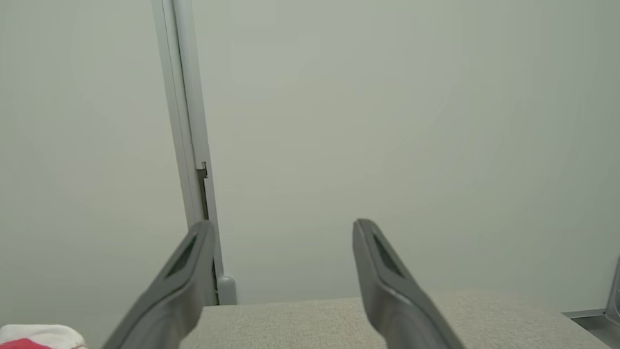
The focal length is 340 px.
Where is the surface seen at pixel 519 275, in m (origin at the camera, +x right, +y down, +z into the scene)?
(0.487, 0.238, 0.821)

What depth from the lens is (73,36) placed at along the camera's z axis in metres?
0.61

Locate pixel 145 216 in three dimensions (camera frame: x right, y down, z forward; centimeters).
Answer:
(-35.1, 8.8, 69.5)

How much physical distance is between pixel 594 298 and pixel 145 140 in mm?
1107

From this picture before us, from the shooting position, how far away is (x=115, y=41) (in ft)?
2.03

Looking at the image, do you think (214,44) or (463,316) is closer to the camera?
(463,316)

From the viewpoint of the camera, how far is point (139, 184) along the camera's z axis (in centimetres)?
68.0

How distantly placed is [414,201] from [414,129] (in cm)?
15.3

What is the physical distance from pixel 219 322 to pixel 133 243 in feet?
1.37

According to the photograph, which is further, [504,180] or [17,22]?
[504,180]

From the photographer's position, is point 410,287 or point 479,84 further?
point 479,84

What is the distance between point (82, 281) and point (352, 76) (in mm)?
731

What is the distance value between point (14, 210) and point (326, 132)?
2.220 ft

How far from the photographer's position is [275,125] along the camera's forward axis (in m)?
0.69

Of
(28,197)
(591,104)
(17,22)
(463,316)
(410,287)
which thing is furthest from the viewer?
(591,104)

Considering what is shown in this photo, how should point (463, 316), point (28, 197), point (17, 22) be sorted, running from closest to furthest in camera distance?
point (463, 316) < point (17, 22) < point (28, 197)

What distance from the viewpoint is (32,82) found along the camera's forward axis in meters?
0.61

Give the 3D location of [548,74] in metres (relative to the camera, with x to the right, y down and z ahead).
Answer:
(0.468, -0.196, 0.724)

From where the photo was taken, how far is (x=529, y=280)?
2.715ft

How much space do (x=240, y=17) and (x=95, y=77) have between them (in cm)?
29.7

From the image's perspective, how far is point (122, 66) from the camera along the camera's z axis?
2.065 ft

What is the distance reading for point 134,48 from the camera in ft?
2.06

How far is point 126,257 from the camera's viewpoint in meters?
0.71
